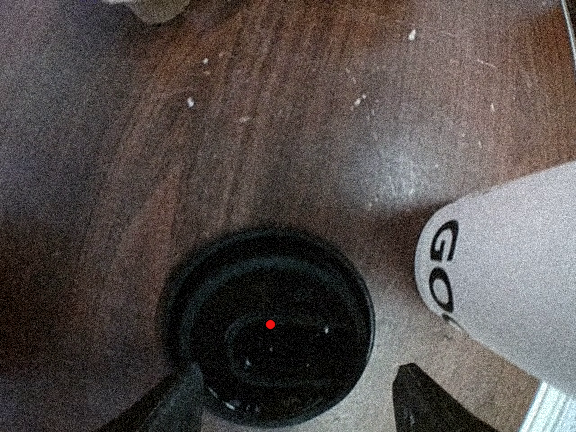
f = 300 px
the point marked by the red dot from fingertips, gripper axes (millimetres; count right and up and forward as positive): -11, 11, 18
